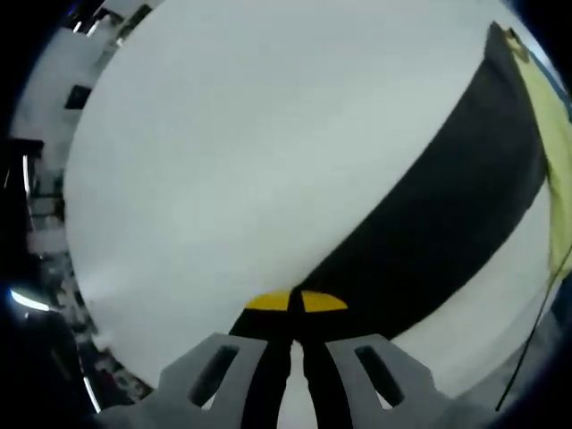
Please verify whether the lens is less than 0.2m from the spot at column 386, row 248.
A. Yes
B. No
A
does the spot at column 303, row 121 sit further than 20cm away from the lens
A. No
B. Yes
A
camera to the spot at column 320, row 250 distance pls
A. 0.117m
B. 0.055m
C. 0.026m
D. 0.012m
A
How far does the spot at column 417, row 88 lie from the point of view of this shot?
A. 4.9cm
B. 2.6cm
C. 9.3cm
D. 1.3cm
C
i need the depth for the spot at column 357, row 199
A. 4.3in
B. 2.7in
A
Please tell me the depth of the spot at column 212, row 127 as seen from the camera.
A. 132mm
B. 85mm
A
